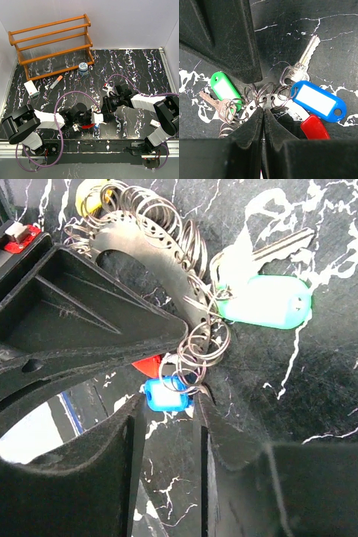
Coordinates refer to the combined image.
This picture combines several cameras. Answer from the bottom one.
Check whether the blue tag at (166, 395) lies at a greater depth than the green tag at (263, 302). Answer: Yep.
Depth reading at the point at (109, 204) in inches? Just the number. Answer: 8
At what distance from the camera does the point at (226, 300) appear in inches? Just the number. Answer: 6
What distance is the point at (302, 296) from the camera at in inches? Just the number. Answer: 5
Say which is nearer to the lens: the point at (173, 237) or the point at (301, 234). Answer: point at (301, 234)
